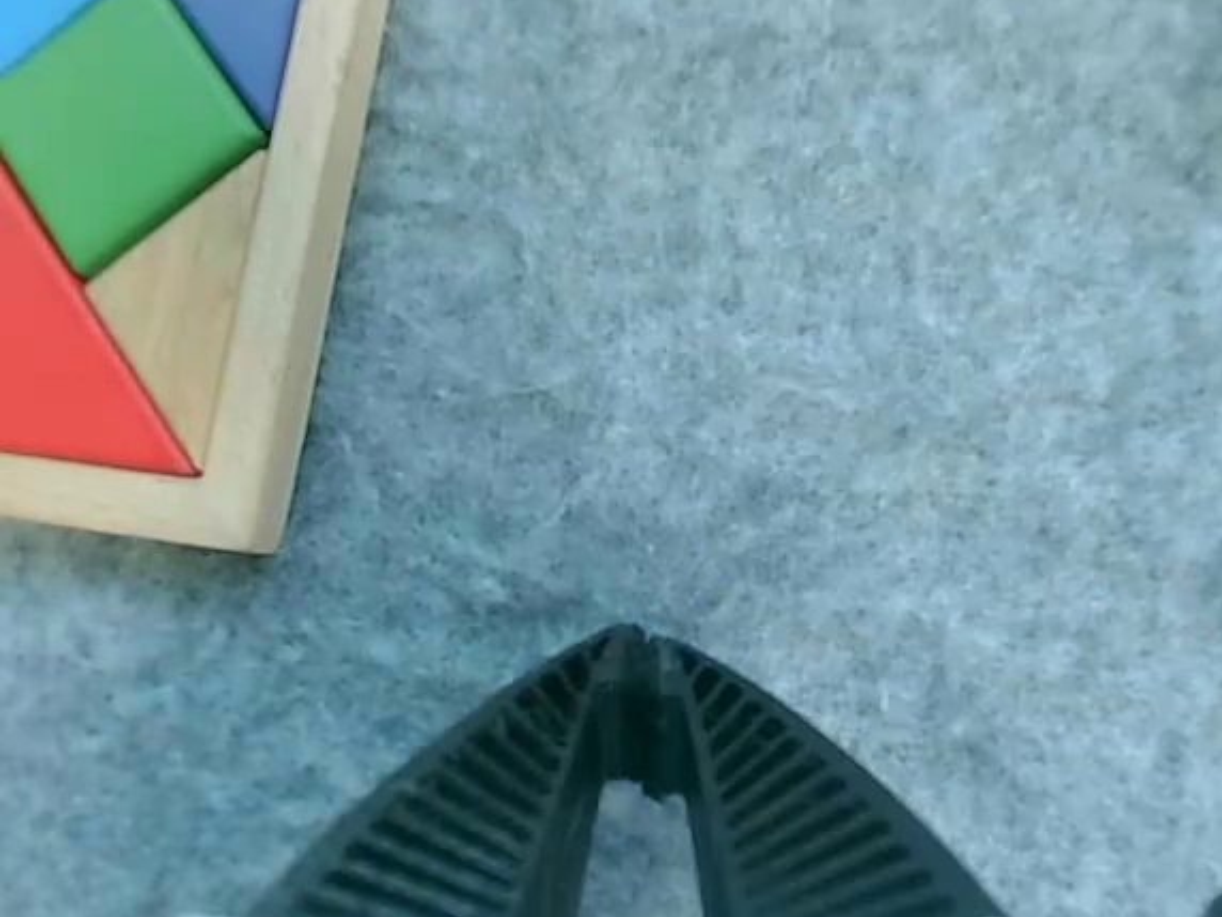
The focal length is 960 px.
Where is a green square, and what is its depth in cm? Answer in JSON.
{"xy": [120, 118], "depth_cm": 14.6}
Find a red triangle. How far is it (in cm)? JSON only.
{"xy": [73, 398], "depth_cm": 14.1}
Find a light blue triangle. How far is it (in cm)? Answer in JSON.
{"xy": [54, 7], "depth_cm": 15.1}
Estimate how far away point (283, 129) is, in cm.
14.4
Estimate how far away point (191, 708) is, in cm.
14.3
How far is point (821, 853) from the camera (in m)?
0.089
